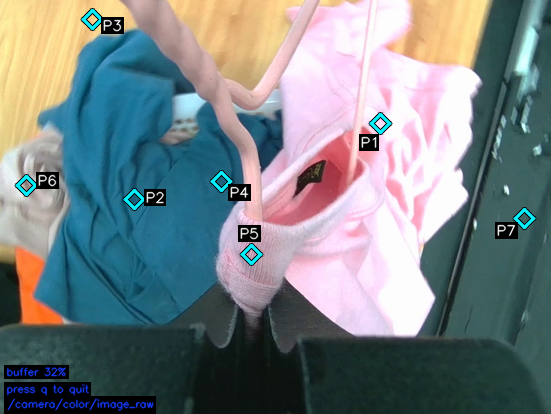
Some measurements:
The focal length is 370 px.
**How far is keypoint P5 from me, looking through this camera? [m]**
0.090 meters

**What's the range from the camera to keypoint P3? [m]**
0.449 meters

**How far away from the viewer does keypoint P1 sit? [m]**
0.365 meters

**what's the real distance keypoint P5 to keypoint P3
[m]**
0.487 meters

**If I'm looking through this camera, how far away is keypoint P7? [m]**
0.368 meters

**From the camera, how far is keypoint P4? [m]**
0.336 meters

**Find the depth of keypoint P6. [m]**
0.301 meters

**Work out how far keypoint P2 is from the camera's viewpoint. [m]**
0.321 meters

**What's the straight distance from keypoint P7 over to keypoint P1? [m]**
0.165 meters

